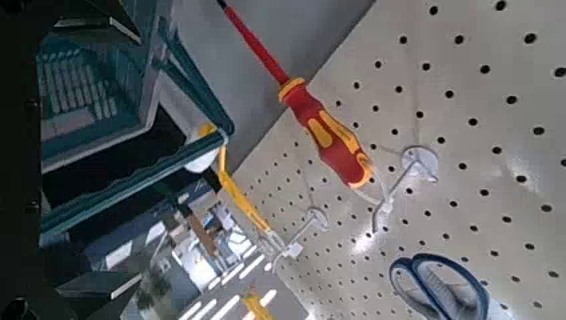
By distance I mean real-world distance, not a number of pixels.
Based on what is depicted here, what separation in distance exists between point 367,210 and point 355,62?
168mm

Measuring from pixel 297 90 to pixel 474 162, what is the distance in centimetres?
16.0

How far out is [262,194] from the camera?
0.468m

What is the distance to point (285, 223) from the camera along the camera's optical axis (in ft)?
1.519

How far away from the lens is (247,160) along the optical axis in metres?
0.454

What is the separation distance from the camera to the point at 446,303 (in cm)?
21.1

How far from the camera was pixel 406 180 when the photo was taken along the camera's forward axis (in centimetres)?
29.0

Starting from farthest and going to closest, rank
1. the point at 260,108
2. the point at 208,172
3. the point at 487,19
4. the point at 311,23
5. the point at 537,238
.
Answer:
the point at 208,172, the point at 260,108, the point at 311,23, the point at 537,238, the point at 487,19

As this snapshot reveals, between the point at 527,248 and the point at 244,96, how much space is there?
1.242ft

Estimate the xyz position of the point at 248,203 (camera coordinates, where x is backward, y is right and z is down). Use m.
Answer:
(-0.356, -0.044, 0.049)

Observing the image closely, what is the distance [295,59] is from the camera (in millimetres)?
354

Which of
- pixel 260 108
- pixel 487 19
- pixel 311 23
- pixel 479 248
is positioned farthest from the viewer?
pixel 260 108

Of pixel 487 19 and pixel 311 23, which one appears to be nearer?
pixel 487 19

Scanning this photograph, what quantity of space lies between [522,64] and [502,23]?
0.102ft

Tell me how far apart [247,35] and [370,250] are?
0.288 meters

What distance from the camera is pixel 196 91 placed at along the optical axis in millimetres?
281

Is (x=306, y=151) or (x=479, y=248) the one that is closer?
(x=479, y=248)

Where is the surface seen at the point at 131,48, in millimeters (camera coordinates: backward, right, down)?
(-324, -173, -130)

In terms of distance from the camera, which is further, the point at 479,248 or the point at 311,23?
the point at 311,23

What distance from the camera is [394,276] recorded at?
0.246m

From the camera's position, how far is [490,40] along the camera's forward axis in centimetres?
20.0

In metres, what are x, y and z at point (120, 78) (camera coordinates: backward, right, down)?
(-0.375, -0.214, -0.112)

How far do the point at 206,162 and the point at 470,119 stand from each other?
0.289 m
